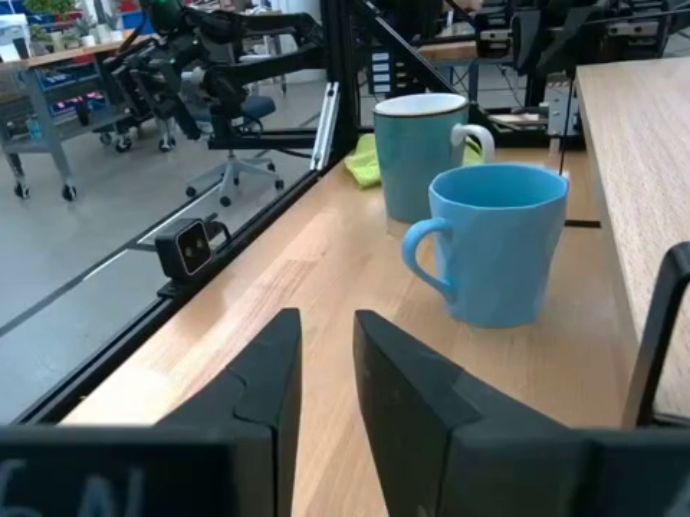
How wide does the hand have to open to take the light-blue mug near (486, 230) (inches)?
3.5 in
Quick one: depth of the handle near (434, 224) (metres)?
0.315 m
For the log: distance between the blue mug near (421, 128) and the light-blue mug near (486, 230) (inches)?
7.2 in
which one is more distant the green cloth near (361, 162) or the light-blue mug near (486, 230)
the green cloth
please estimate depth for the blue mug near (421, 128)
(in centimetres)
44.5 cm
